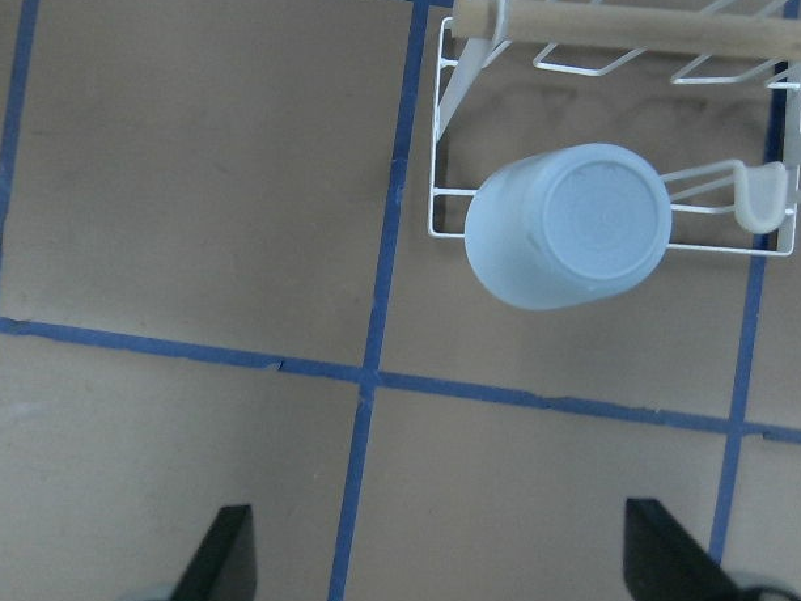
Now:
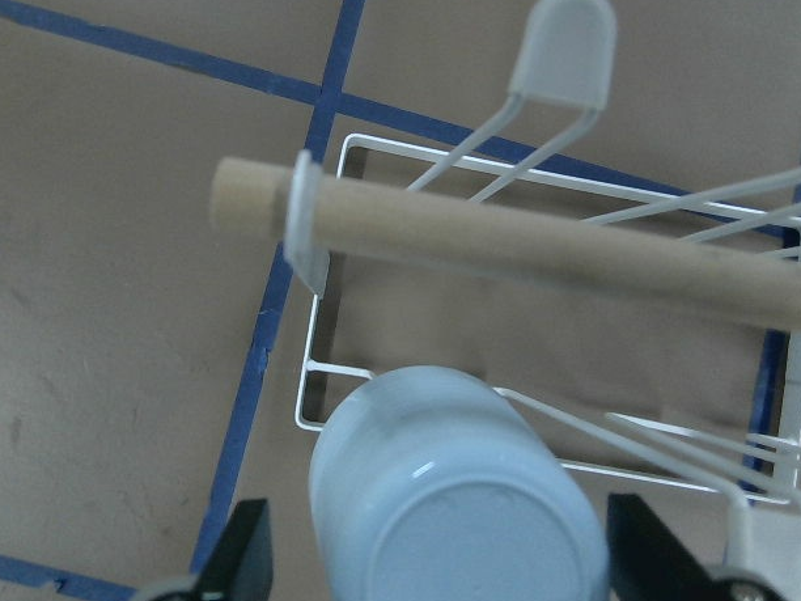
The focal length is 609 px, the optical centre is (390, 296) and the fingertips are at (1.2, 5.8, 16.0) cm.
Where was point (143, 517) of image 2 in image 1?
[329, 314]
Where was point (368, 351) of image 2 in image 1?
[473, 179]
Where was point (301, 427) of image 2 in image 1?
[434, 236]
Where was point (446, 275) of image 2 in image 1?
[525, 115]
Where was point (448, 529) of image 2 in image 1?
[584, 187]
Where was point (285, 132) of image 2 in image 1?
[395, 24]
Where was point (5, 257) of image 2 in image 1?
[207, 141]
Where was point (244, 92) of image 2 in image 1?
out of view
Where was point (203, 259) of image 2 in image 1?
[346, 125]
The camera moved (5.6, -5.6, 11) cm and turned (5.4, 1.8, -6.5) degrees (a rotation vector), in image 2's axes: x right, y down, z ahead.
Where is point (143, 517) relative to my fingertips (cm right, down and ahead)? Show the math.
Same point in image 1: (329, 314)
Lens distortion: small
Without the rotation = (329, 314) rotated by (-5.4, -1.8, 6.5) degrees = (304, 364)
Parallax in x = 304 - 143 = 161 px
Pixels from centre = 304 - 390 = -86 px
Depth = (focal length * move right - pixels from centre * move ahead) / parallax = (609 * 5.6 - (-86) * 11) / 161 = (3410.4 - (-946)) / 161 = 4356.4 / 161 = 27.1 cm
Right of the camera = (x - centre x) * depth / focal length = (143 - 390) * 27.1 / 609 = -11.0 cm
Down from the camera = (y - centre y) * depth / focal length = (517 - 296) * 27.1 / 609 = 9.8 cm
Offset = (right, down, depth) - fingertips = (-11.0, 9.8, 27.1) - (1.2, 5.8, 16.0) = (-12.2, 4.0, 11.1) cm
Between the fingers? no
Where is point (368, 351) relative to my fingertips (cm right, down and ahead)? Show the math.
Same point in image 1: (473, 179)
Lens distortion: small
Without the rotation = (473, 179) rotated by (-5.4, -1.8, 6.5) degrees = (462, 247)
Parallax in y = 247 - 351 = -104 px
Pixels from centre = 247 - 296 = -49 px
Depth = (focal length * move down - pixels from centre * move ahead) / parallax = (609 * (-5.6) - (-49) * 11) / (-104) = (-3410.4 - (-539)) / (-104) = -2871.4 / (-104) = 27.6 cm
Right of the camera = (x - centre x) * depth / focal length = (368 - 390) * 27.6 / 609 = -1.0 cm
Down from the camera = (y - centre y) * depth / focal length = (351 - 296) * 27.6 / 609 = 2.5 cm
Offset = (right, down, depth) - fingertips = (-1.0, 2.5, 27.6) - (1.2, 5.8, 16.0) = (-2.2, -3.3, 11.6) cm
Between the fingers? no
